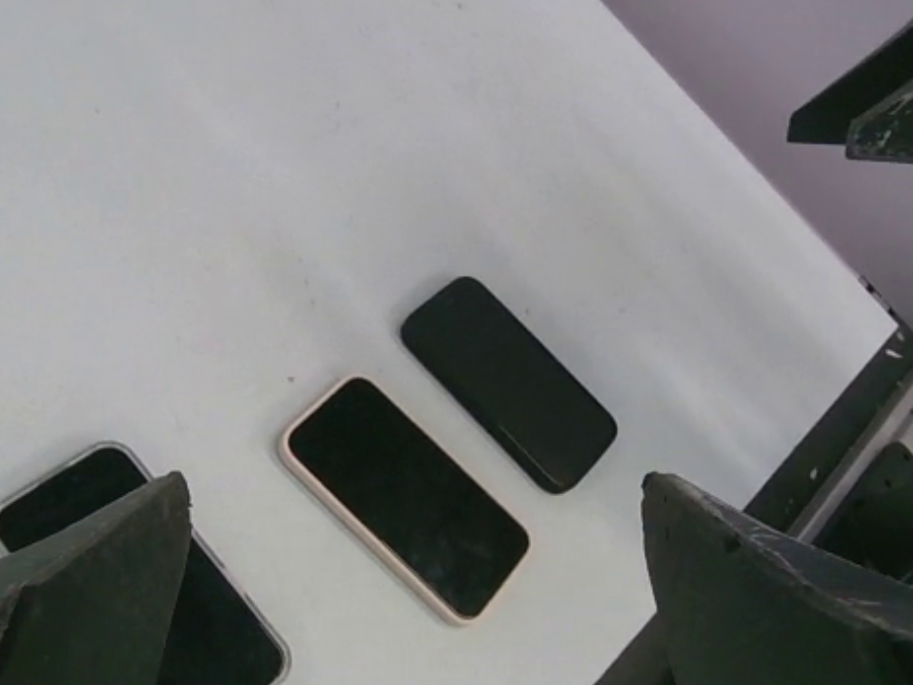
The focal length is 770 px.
The distance between the lens and the black phone case is 507 millimeters.
The overall length of the black phone case works out to 151 millimeters.
